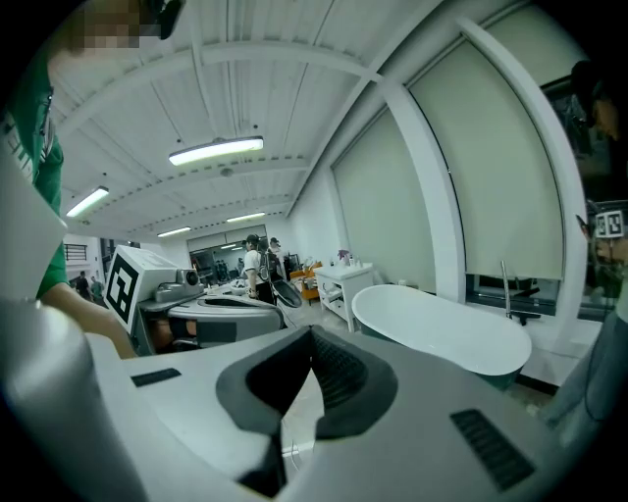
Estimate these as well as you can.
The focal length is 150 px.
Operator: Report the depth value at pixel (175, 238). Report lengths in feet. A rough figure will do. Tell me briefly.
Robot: Roughly 12 feet.
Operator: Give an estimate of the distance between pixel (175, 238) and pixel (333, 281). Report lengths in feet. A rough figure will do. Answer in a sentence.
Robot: That's roughly 16 feet.
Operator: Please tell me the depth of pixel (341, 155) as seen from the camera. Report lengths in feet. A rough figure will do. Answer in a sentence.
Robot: It's 7 feet away.
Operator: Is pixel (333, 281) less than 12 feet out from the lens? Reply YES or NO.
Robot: YES
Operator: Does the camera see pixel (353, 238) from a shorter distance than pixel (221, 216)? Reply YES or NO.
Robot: YES
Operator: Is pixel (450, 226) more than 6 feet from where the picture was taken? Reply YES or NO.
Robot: NO
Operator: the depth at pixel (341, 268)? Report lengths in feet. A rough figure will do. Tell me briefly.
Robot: Estimated at 7 feet.
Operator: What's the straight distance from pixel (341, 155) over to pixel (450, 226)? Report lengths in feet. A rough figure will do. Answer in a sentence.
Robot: It comes to 6 feet.
